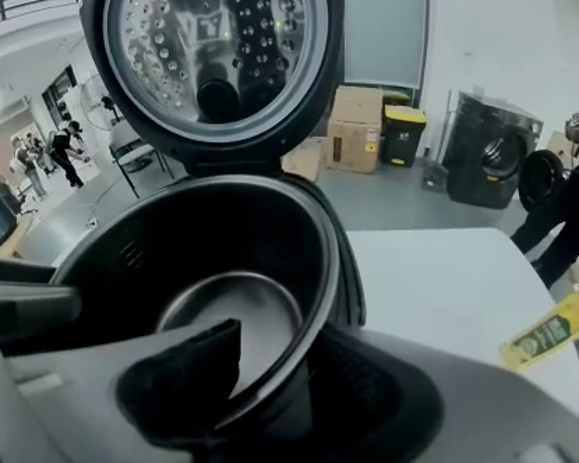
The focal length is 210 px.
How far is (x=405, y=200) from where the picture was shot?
1.644 meters

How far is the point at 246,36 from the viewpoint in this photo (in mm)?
141

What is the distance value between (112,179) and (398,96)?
4.116 meters

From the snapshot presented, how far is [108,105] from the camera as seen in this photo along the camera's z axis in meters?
1.909

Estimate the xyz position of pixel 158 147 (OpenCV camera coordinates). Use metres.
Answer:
(-0.162, -0.103, 0.221)

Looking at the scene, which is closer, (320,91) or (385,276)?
(320,91)

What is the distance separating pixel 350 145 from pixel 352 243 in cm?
165.1

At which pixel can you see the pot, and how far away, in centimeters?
(235, 300), 18.5 centimeters

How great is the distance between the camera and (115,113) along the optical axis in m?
2.041

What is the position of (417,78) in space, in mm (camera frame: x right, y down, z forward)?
(1446, -1672, 1809)

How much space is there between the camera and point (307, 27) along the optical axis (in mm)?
129

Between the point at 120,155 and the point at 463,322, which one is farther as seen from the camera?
the point at 120,155

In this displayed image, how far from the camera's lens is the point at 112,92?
166 millimetres

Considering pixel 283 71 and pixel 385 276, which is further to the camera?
pixel 385 276

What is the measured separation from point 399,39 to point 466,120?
1.180m

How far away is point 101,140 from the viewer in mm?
2759

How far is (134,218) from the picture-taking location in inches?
6.04

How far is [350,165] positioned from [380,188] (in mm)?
365
